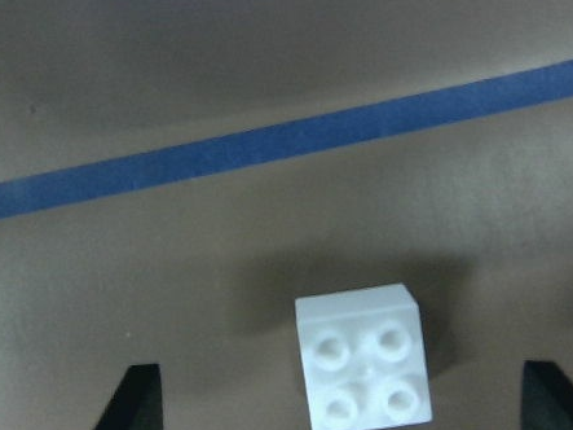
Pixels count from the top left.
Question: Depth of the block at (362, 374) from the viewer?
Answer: The block at (362, 374) is at a depth of 6 in.

